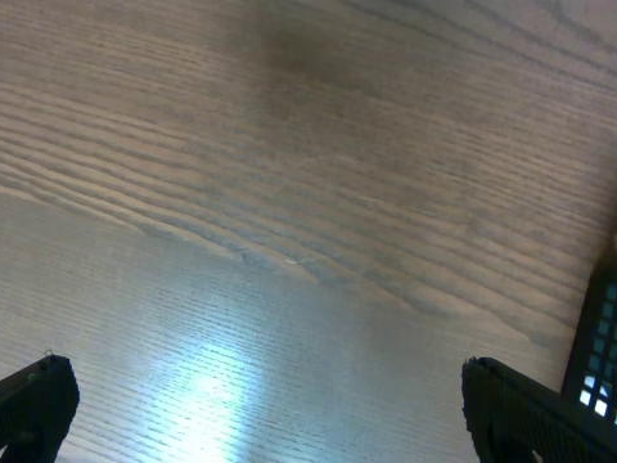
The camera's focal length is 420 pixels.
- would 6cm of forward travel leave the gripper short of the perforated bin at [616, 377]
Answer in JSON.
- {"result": true}
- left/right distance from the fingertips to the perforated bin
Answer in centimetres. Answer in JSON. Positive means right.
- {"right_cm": 23.5}
